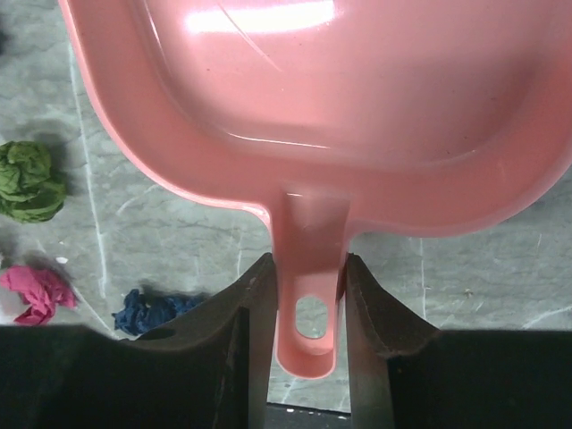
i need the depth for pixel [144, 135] 12.8 cm.
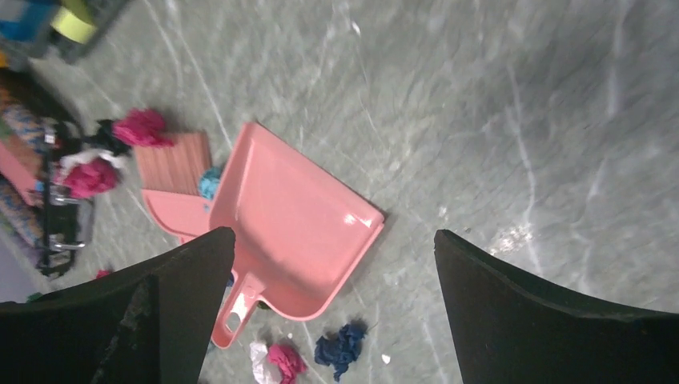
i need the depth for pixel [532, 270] 21.9 cm.
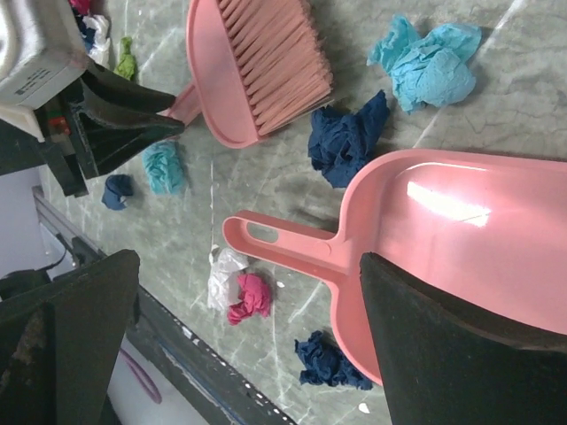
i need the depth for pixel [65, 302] 9.4 cm.
